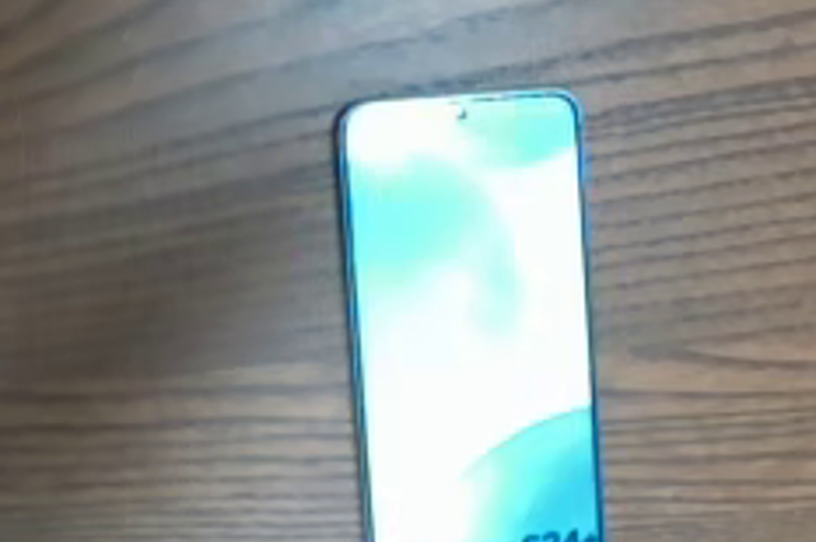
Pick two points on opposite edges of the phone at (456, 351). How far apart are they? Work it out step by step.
True span ≈ 7.4 cm
Edges: (352, 359), (589, 343)
Span in pixels = sqrt((589 - 352)^2 + (359 - 343)^2) = 238 px
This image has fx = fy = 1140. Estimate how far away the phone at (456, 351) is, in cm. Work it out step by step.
Depth = focal length * true span / span in pixels = 1140 * 7.4 / 238 = 35.4 cm
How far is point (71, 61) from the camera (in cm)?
33.1
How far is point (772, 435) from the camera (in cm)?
38.3
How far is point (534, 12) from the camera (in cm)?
36.0
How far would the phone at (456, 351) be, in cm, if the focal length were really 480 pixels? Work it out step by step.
Depth = focal length * true span / span in pixels = 480 * 7.4 / 238 = 14.9 cm
